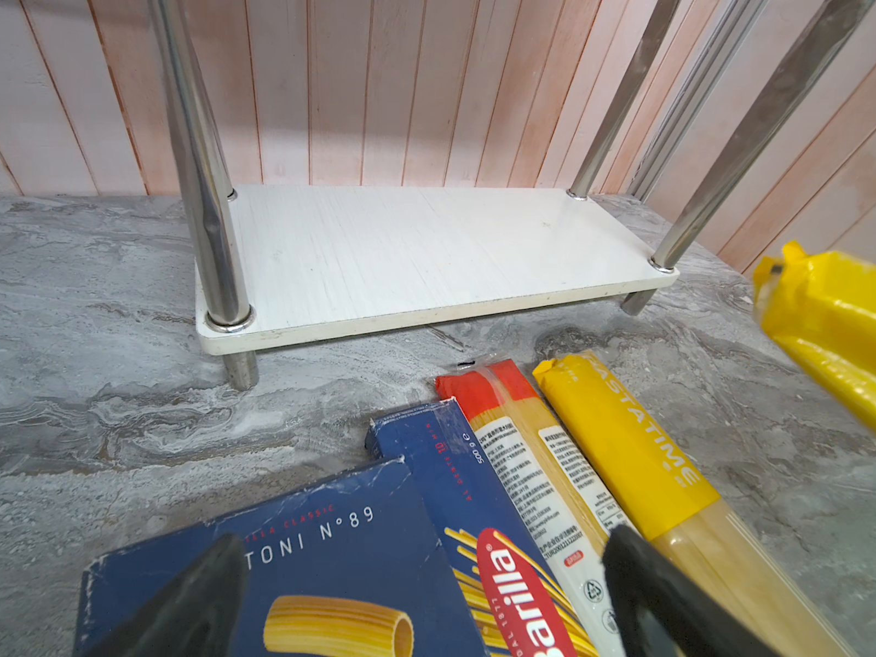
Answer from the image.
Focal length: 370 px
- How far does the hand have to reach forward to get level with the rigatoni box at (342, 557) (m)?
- 0.049 metres
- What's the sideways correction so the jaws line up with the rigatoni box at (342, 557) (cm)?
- Left: 3.7 centimetres
